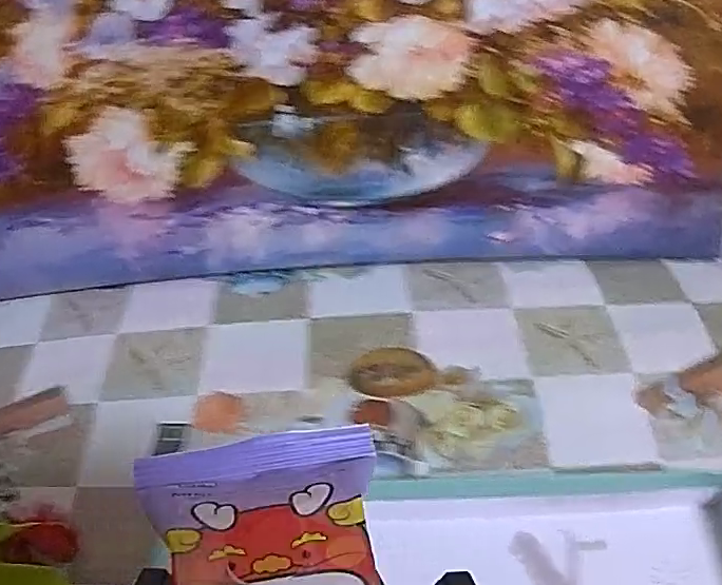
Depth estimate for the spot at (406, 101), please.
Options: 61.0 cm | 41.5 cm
41.5 cm
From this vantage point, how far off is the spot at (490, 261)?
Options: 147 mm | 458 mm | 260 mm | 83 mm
458 mm
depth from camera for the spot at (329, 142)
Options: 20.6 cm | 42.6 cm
42.6 cm
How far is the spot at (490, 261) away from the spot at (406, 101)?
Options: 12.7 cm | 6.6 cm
12.7 cm
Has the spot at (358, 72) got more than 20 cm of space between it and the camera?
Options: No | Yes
Yes
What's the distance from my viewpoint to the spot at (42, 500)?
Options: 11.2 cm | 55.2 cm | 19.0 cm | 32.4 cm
32.4 cm
